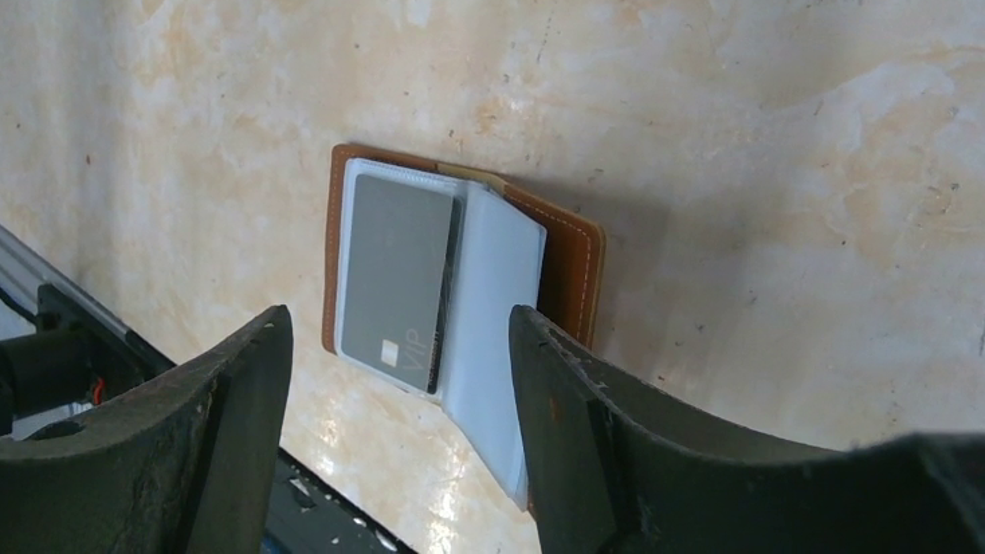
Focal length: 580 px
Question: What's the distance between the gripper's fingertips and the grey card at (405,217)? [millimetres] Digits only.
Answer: 95

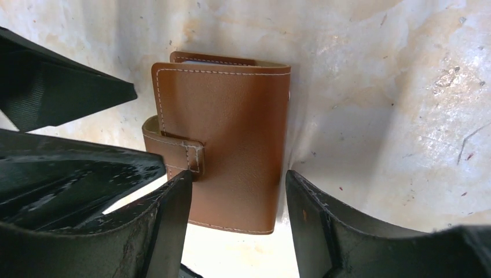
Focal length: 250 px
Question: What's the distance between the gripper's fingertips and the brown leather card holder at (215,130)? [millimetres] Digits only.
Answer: 32

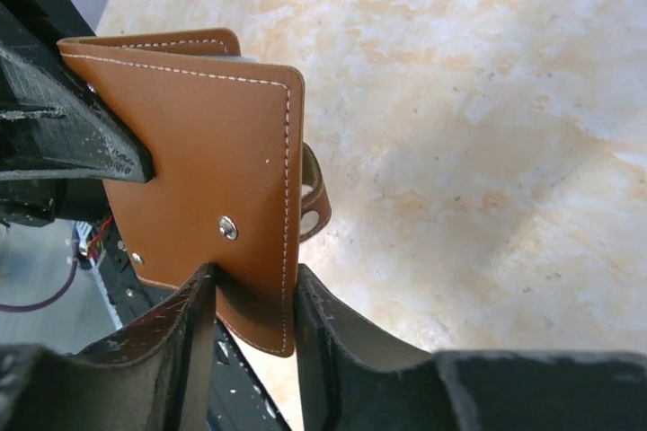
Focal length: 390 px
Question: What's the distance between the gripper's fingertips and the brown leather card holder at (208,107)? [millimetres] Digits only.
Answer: 68

